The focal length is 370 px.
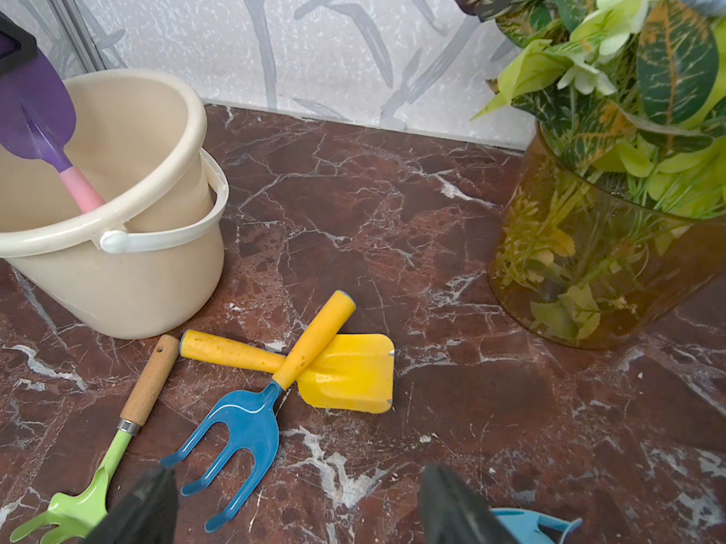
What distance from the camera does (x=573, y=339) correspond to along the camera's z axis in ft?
1.234

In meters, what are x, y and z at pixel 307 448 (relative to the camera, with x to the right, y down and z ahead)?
(-0.050, 0.142, 0.321)

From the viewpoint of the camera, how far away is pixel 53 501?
0.896 feet

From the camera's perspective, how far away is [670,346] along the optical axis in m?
0.394

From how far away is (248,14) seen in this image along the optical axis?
21.57 inches

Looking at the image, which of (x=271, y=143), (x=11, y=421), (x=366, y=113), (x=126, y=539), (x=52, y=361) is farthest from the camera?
(x=366, y=113)

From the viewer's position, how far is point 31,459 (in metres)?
0.292

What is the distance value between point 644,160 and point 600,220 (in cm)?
4.8

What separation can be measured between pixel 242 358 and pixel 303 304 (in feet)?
0.291

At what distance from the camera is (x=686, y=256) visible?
0.909 ft

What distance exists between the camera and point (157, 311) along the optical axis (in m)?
0.331

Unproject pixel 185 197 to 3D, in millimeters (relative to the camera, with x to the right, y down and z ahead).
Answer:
(-149, -58, 289)

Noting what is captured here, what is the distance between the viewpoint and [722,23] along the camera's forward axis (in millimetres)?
258

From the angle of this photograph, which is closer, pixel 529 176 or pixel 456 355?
pixel 529 176

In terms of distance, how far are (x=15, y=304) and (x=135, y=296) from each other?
0.757ft

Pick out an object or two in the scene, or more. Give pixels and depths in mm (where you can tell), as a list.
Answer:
- bucket (122, 288): 283 mm
- spray bottle (537, 542)
- blue fork (243, 432): 312 mm
- purple trowel (27, 103): 253 mm

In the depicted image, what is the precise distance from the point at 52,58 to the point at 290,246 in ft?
2.011
